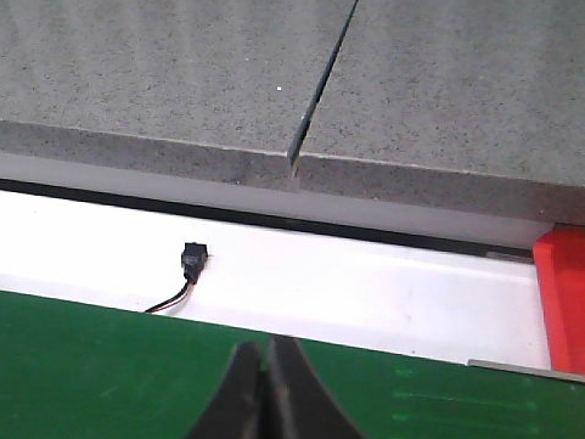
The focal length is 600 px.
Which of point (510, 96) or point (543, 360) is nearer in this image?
point (543, 360)

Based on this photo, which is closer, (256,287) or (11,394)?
(11,394)

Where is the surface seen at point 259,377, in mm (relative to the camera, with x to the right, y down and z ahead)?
(-5, 26, 98)

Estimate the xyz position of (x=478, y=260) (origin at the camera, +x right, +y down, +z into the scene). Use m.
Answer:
(0.165, 0.037, 0.545)

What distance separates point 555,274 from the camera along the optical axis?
0.497 meters

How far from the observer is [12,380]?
1.203ft

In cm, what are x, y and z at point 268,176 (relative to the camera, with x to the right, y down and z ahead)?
(-2.1, -3.7, 52.5)

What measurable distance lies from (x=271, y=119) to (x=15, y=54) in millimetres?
317

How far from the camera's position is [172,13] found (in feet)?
2.377

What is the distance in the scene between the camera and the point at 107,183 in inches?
23.31

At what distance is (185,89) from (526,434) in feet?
1.382

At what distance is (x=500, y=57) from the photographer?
630 millimetres

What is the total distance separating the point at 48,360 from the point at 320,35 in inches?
18.07

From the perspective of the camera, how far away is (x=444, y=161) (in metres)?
0.497

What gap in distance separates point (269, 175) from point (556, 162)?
232mm

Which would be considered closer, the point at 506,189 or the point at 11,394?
the point at 11,394

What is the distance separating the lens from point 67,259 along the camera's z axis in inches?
21.43

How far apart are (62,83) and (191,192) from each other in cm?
17.7

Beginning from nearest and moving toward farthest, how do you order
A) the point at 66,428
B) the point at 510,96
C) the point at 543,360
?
the point at 66,428 < the point at 543,360 < the point at 510,96

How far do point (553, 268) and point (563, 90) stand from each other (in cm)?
18.3

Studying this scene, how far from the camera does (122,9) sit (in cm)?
74.0

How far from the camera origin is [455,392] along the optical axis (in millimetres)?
362

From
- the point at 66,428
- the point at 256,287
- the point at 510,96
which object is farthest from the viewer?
the point at 510,96
